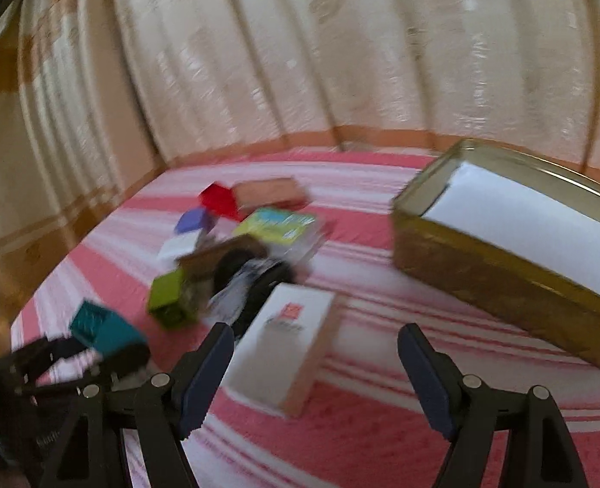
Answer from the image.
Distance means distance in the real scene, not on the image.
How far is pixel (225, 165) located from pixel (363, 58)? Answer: 33.8 cm.
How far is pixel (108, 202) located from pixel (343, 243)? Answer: 100.6 cm.
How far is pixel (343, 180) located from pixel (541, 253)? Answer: 25.0 cm.
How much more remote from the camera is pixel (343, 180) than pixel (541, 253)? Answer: 17.9 cm.
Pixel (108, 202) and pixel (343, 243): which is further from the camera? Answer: Pixel (108, 202).
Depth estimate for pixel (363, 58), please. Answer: 30.3 cm.
